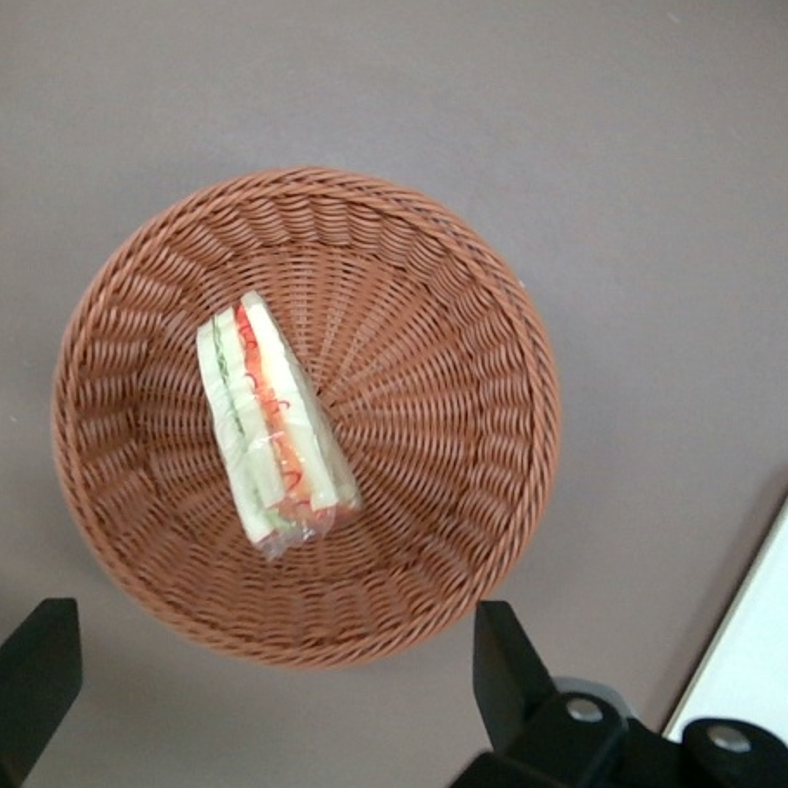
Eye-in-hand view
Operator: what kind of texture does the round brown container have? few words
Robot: woven, wicker-like
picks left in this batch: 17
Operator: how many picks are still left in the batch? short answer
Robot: 17 picks
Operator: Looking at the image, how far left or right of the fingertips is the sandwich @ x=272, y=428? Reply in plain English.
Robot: Centering the tool tip on the sandwich @ x=272, y=428 calls for a sideways translation of 1.7 cm to the left.
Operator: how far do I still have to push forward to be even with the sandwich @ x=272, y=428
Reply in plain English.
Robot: The forward distance from the fingertips along the gripper's axis to the sandwich @ x=272, y=428 is 17.9 cm.
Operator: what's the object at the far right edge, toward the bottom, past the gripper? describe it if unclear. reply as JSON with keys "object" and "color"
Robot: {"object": "flat panel or board with a straight edge, only partly in view", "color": "white"}
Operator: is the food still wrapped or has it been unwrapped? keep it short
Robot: still wrapped
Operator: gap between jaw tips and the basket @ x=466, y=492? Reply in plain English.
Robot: From the end effector fingertips to the basket @ x=466, y=492 it is 28.4 cm.
